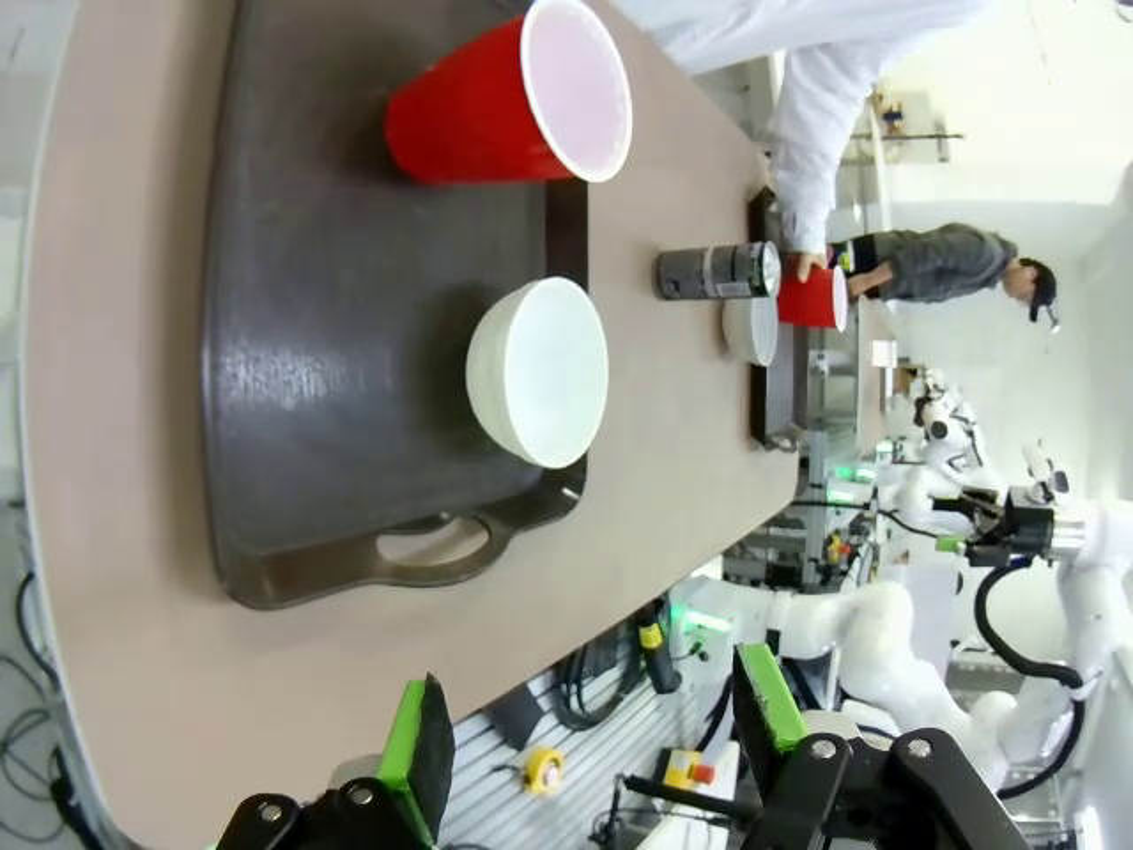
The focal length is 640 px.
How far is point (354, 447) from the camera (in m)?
0.319
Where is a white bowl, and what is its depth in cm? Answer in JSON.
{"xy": [537, 370], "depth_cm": 36.1}
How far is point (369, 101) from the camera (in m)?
0.304
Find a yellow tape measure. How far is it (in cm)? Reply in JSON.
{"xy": [544, 762], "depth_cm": 72.9}
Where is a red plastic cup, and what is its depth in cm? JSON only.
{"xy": [528, 105], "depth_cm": 24.8}
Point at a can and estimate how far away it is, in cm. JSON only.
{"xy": [746, 270], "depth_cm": 55.1}
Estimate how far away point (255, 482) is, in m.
0.270
